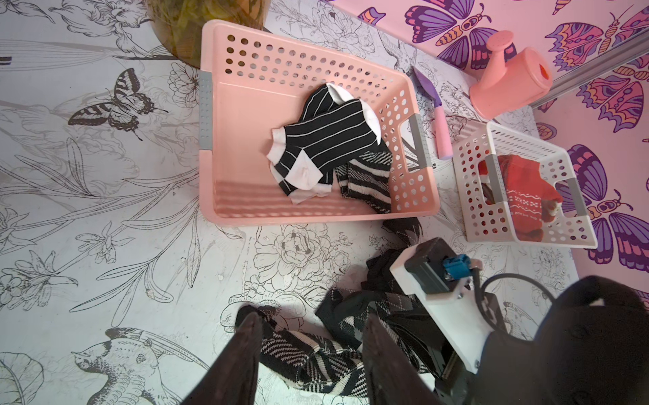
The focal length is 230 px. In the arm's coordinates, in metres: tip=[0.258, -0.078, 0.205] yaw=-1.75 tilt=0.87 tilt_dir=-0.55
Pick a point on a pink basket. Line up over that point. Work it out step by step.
Pink basket: pixel (262, 71)
Going straight down, the gripper lands at: (247, 296)
Gap right in the picture ≈ -0.011 m, ignoring height (the point only appears right of the landing spot because of the viewpoint)
Gap up in the picture ≈ 0.267 m
Picture right, in the arm's axes = (cos(yaw), sin(yaw)) = (cos(-1.75), sin(-1.75)) = (-0.178, -0.984)
Picture up, in the arm's axes = (-sin(yaw), cos(yaw)) = (0.984, -0.178)
Move = gap right × picture right + gap up × picture up = -0.011 × (-0.178, -0.984) + 0.267 × (0.984, -0.178) = (0.265, -0.037) m
Goal = tip + move = (0.258, -0.078) + (0.265, -0.037) = (0.523, -0.115) m
Distance to move = √(0.265² + (-0.037)²) = 0.268 m
Lined up before moving (within 0.02 m)? 0.268 ≥ 0.02, so no
